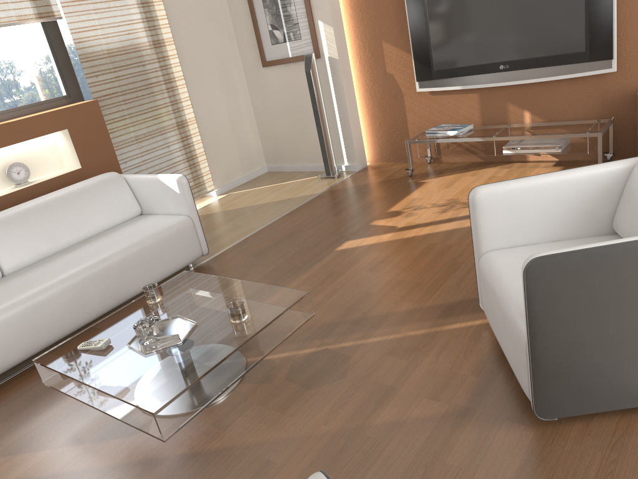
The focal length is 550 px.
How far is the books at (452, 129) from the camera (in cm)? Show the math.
Opposite edges: (426, 129), (471, 129)
Real span ≈ 38.6 cm
Apparent span = 471 − 426 = 45 px
Depth = focal length × real span ÷ apparent span = 550 × 38.6 ÷ 45 = 471.8 cm
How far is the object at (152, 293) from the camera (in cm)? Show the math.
Opposite edges: (149, 284), (155, 303)
Real span ≈ 10.2 cm
Apparent span = √((155 − 149)² + (303 − 284)²) = 20 px
Depth = focal length × real span ÷ apparent span = 550 × 10.2 ÷ 20 = 280.5 cm
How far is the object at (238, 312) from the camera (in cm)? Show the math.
Opposite edges: (234, 300), (240, 322)
Real span ≈ 10.0 cm
Apparent span = √((240 − 234)² + (322 − 300)²) = 23 px
Depth = focal length × real span ÷ apparent span = 550 × 10.0 ÷ 23 = 239.1 cm
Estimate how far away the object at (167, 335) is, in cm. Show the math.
Opposite edges: (127, 346), (196, 322)
Real span ≈ 31.8 cm
Apparent span = √((196 − 127)² + (346 − 322)²) = 73 px
Depth = focal length × real span ÷ apparent span = 550 × 31.8 ÷ 73 = 239.6 cm
